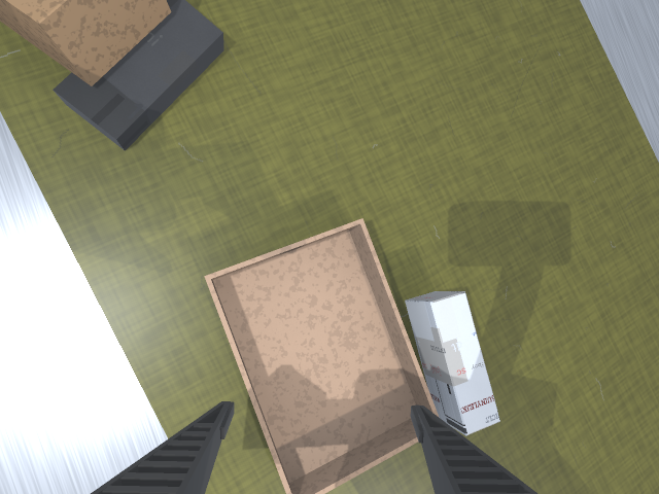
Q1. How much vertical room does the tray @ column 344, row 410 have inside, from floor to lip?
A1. 22 mm

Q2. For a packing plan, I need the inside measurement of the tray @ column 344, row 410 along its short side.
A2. 85 mm

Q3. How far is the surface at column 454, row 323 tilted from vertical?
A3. 90 deg

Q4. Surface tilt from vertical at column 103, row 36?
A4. 15 deg

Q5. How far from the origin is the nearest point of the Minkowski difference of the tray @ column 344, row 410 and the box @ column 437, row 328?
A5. 8 mm

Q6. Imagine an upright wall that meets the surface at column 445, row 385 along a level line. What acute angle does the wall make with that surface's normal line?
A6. 90 deg

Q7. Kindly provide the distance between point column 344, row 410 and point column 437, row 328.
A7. 72 mm

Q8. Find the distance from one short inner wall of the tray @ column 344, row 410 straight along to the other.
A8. 119 mm

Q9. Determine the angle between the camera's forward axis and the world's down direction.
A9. 15 deg

